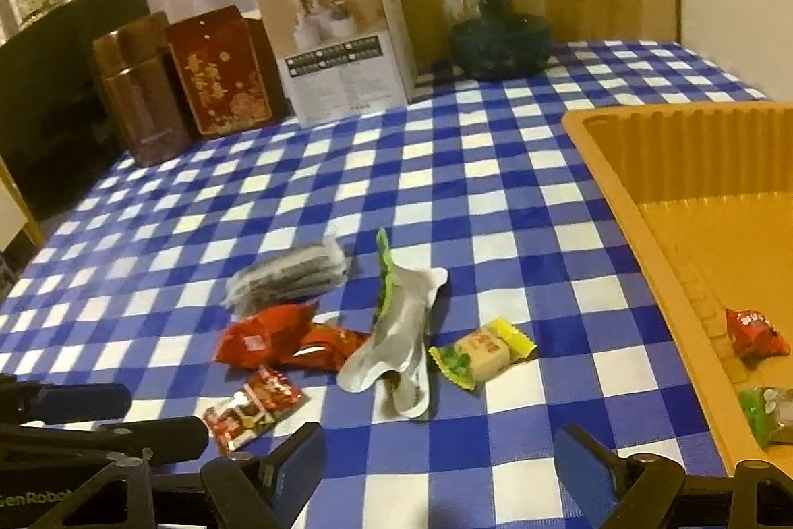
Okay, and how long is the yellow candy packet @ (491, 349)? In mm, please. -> 47 mm
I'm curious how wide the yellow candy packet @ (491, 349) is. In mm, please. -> 25 mm
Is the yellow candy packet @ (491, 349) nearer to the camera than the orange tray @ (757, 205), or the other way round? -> the yellow candy packet
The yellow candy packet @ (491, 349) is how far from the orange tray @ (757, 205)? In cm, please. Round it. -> 24 cm
